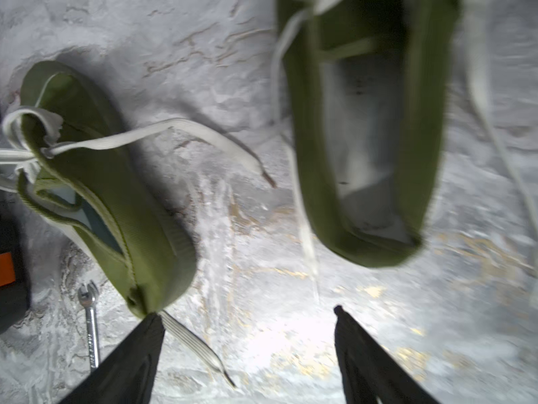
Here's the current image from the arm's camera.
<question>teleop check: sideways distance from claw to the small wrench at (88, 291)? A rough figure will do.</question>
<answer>left: 0.19 m</answer>
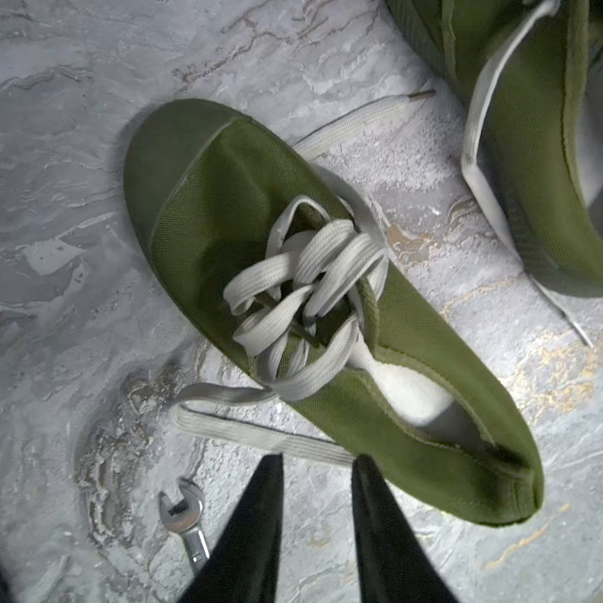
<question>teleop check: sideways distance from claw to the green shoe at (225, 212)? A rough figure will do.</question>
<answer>left: 0.05 m</answer>
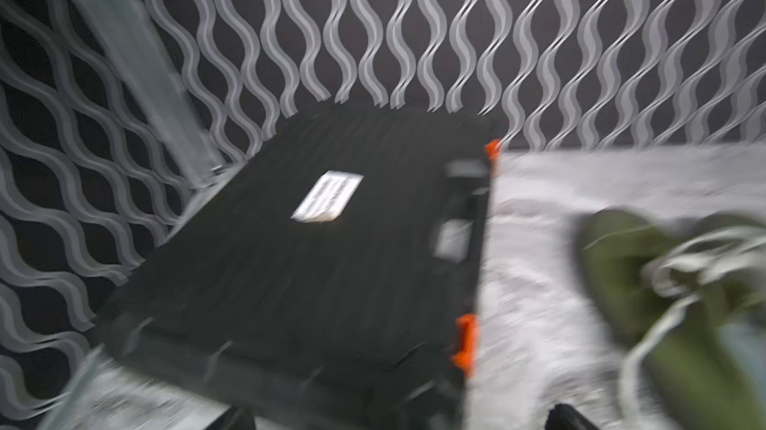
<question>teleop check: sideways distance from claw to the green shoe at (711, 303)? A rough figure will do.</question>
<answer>right: 0.21 m</answer>
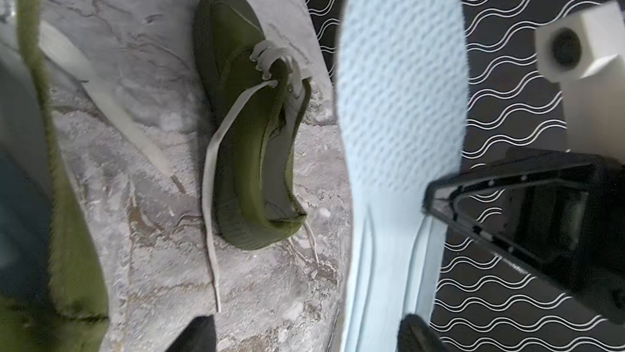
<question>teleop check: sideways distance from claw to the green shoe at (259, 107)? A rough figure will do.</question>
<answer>left: 0.04 m</answer>
